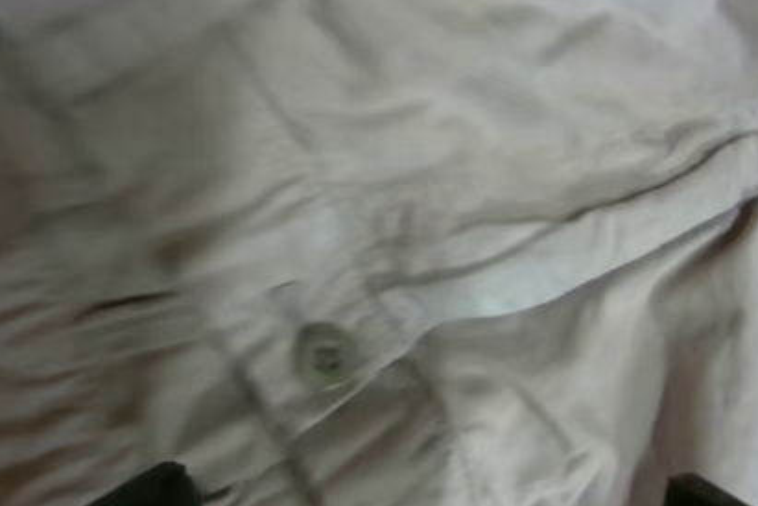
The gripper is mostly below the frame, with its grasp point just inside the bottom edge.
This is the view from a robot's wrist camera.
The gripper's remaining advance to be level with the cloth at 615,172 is 0.113 m.
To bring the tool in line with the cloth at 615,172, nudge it right.
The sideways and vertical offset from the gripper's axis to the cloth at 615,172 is 0.058 m to the right and 0.020 m up.
